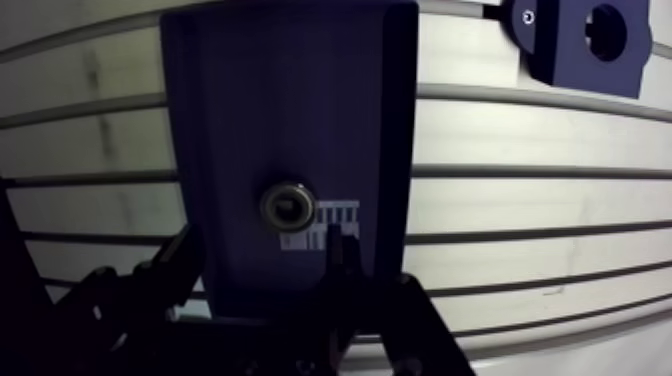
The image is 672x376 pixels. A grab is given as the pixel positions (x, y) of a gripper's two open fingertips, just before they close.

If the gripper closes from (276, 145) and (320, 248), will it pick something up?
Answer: Yes

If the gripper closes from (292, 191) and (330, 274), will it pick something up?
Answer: No

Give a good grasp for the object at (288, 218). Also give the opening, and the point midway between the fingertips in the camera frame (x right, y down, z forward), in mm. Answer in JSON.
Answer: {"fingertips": [[246, 195], [336, 214]], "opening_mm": 56, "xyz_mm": [-24, 4, 230]}

